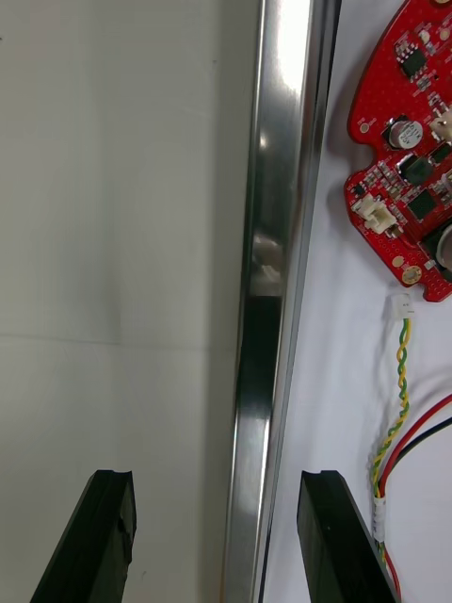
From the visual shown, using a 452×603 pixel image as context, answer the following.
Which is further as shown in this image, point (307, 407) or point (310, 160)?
point (307, 407)

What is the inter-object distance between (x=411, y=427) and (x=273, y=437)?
6.3cm

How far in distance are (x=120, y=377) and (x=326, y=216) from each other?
0.09 metres

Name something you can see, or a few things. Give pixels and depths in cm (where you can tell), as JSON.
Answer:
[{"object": "yellow-green twisted cable", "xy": [404, 378]}, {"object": "metal tray", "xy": [273, 236], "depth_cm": 8.4}, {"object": "bare table", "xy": [114, 236], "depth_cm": 11.6}, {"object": "round red circuit board", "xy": [411, 141], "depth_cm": 8.7}]

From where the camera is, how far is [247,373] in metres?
0.10

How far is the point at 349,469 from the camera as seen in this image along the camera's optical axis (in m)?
0.14

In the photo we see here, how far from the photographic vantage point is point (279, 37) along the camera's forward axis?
71mm

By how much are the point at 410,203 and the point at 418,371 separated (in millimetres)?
60

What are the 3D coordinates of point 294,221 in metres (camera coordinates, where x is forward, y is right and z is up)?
(0.083, 0.017, 0.018)

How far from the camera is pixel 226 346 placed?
0.417ft

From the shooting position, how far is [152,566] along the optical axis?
6.60 inches

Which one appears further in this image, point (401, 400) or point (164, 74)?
point (401, 400)

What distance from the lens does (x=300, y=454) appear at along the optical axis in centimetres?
13.9

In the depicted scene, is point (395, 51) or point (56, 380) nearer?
point (395, 51)

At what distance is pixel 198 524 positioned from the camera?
15.7cm

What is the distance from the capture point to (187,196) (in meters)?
0.11

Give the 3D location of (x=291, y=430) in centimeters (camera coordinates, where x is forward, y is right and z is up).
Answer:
(13.6, 2.7, -4.7)

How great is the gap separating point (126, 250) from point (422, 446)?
127mm
